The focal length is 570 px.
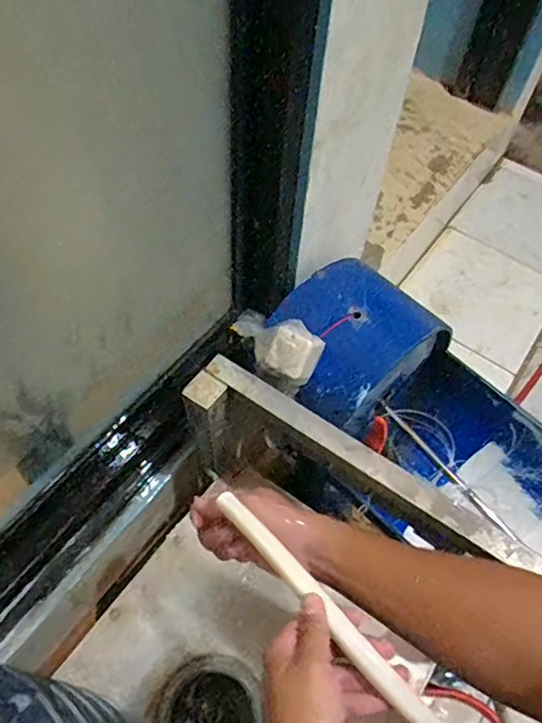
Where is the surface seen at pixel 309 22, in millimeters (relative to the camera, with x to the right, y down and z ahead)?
(37, -327, 539)

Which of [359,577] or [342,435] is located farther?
[342,435]

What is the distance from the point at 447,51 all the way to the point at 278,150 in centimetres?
111.6

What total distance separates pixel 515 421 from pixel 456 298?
784mm

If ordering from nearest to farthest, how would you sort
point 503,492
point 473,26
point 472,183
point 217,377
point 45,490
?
point 217,377 → point 45,490 → point 503,492 → point 473,26 → point 472,183

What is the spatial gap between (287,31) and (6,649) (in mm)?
781

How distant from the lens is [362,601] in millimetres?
497

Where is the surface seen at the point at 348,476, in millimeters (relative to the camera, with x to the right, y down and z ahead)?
(88, 129, 638)

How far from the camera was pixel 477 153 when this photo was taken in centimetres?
155.5

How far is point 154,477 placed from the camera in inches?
33.81

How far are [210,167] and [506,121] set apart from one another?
138.6 centimetres

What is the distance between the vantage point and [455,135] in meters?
1.54

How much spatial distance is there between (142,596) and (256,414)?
0.924 ft

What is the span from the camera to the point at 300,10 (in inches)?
20.88

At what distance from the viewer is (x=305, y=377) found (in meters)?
0.75

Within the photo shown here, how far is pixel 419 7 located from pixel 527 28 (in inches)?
31.85

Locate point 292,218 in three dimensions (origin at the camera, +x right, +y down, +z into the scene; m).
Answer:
(0.029, -0.189, 0.744)

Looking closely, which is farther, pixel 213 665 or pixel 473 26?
pixel 473 26

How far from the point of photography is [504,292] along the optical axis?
1648 millimetres

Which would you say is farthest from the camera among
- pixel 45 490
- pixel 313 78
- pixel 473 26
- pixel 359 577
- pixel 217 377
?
pixel 473 26

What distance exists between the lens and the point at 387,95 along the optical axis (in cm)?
75.3

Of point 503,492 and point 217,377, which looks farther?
point 503,492

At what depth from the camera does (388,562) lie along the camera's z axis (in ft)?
1.64
